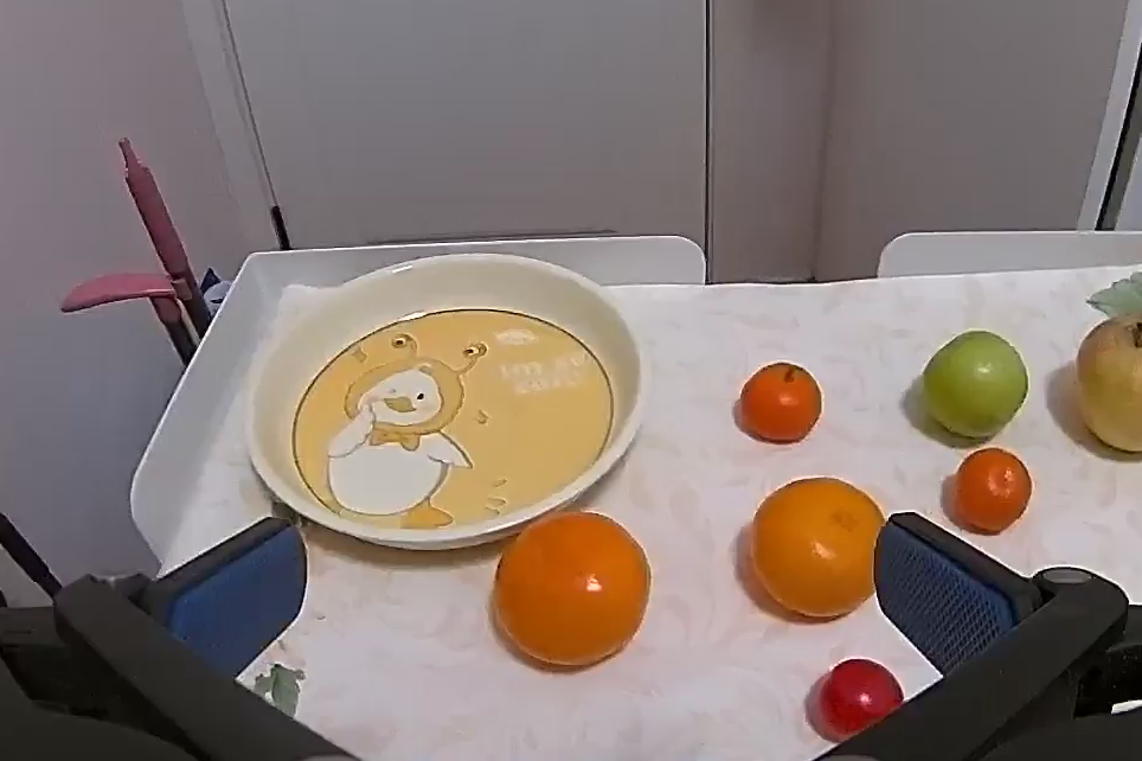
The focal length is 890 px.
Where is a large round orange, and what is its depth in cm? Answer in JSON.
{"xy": [572, 580], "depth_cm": 31.8}
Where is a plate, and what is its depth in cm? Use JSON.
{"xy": [434, 403], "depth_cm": 44.8}
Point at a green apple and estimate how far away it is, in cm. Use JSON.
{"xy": [973, 377], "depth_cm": 39.1}
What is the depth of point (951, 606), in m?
0.112
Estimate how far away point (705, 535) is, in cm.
38.3
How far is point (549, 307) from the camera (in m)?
0.488
